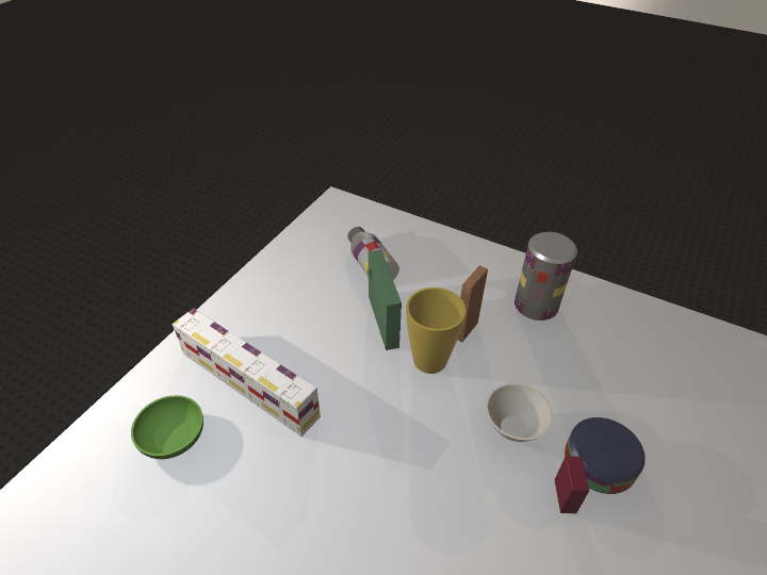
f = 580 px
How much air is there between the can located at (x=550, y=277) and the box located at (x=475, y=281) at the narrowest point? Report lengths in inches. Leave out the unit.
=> 2.6
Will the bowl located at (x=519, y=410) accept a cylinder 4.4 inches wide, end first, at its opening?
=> no
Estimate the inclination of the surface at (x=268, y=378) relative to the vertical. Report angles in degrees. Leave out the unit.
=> 90
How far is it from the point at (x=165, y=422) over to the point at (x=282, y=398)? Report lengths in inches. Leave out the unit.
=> 6.5
